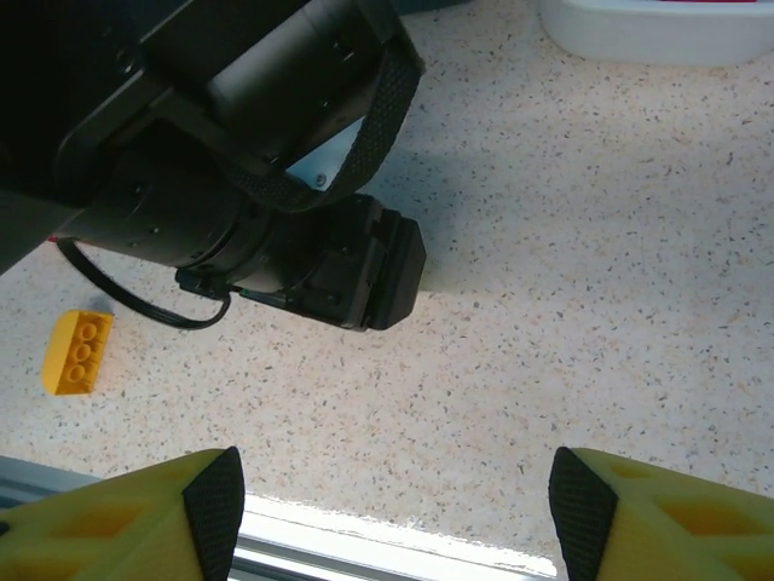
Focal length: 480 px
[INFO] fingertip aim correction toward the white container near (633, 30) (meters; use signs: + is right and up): [0.130, 0.088]
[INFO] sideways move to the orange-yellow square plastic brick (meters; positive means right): -0.232
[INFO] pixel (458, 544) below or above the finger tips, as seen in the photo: below
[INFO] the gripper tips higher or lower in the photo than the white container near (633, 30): lower
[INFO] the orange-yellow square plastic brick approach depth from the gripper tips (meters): 0.229
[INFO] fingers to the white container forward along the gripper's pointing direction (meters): 0.223
